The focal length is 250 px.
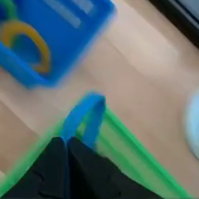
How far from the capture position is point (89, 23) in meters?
0.26

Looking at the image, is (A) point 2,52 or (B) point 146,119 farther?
(B) point 146,119

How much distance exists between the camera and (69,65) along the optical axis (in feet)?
0.67

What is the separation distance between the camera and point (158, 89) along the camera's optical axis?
319mm

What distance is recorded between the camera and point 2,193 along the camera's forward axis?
154mm

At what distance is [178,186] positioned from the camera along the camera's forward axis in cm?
22.2

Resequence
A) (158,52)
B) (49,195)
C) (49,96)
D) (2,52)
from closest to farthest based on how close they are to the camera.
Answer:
1. (49,195)
2. (2,52)
3. (49,96)
4. (158,52)

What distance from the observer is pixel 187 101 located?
1.095 ft

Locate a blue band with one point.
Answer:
[83, 113]

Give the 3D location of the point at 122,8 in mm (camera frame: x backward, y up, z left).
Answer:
(-332, 116, -27)

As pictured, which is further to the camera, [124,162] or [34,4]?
[34,4]

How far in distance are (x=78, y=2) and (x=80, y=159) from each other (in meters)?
0.21

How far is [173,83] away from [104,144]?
5.62 inches

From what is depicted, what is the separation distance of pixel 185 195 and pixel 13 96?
175mm

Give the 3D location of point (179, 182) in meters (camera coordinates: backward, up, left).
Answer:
(-0.294, -0.092, -0.085)

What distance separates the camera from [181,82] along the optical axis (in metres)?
0.34

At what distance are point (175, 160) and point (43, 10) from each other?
0.23 meters

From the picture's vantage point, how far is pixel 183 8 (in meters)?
0.36
